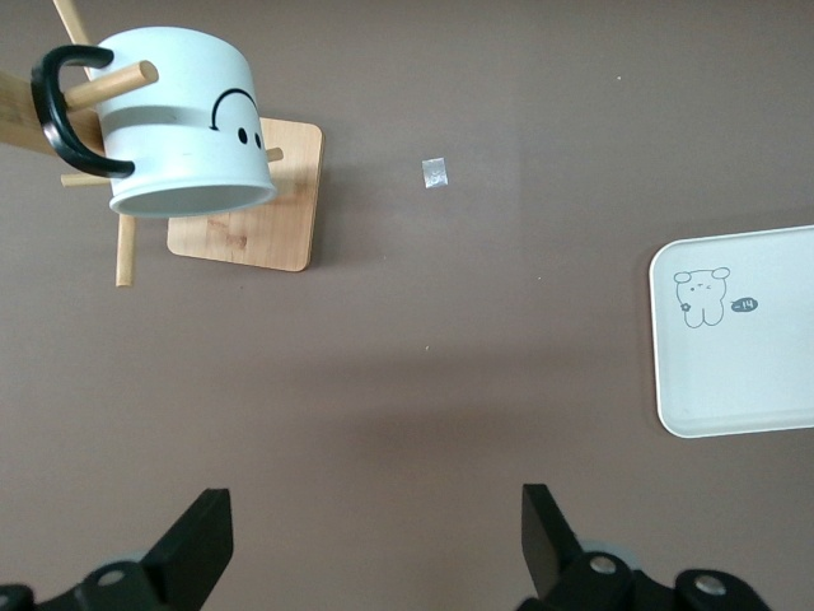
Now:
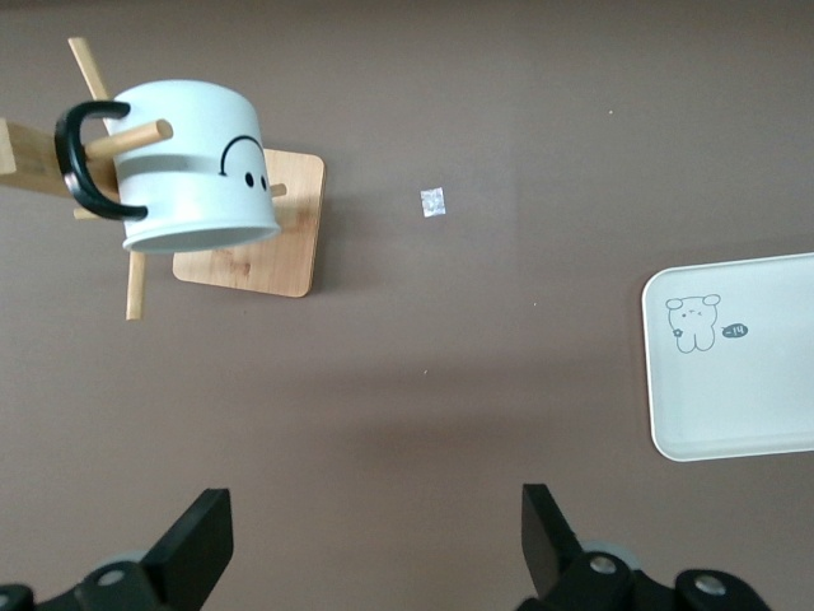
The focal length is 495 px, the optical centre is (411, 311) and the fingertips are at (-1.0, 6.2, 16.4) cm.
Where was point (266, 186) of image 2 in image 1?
[261, 145]
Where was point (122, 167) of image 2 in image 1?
[107, 120]
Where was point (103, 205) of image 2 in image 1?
[87, 159]
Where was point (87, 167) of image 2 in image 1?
[67, 117]
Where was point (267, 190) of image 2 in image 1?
[262, 149]
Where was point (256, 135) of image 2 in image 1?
[249, 90]
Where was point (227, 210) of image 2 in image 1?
[219, 167]
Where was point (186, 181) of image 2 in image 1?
[175, 134]
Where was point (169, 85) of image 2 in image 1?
[155, 32]
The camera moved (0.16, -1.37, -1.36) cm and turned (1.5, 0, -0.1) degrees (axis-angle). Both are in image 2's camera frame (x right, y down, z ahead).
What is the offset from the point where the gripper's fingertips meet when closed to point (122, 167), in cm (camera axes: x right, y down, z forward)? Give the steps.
Same point in image 1: (107, 120)
Lens distortion: small
Corrected for the turn = (107, 120) rotated by (-1.5, 0, 0.1) degrees = (110, 134)
Disparity in y = 134 - 167 = -33 px
Pixels from centre = 134 - 311 = -177 px
Depth = (focal length * move down - pixels from centre * move ahead) / disparity = (495 * (-1.37) - (-177) * (-1.36)) / (-33) = (-678.15 - 240.72) / (-33) = -918.87 / (-33) = 27.8 cm
Right of the camera: about -16.4 cm
Down from the camera: about -8.2 cm
From the fingertips = (right, down, depth) - fingertips = (-16.4, -8.2, 27.8) - (-1.0, 6.2, 16.4) = (-15.4, -14.4, 11.4) cm
Between the fingers? no
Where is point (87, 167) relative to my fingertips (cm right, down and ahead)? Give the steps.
Same point in image 1: (67, 117)
Lens distortion: small
Corrected for the turn = (67, 117) rotated by (-1.5, 0, 0.1) degrees = (71, 131)
Disparity in y = 131 - 167 = -36 px
Pixels from centre = 131 - 311 = -180 px
Depth = (focal length * move down - pixels from centre * move ahead) / disparity = (495 * (-1.37) - (-180) * (-1.36)) / (-36) = (-678.15 - 244.8) / (-36) = -922.95 / (-36) = 25.6 cm
Right of the camera: about -17.0 cm
Down from the camera: about -7.5 cm
From the fingertips = (right, down, depth) - fingertips = (-17.0, -7.5, 25.6) - (-1.0, 6.2, 16.4) = (-16.0, -13.7, 9.2) cm
Between the fingers? no
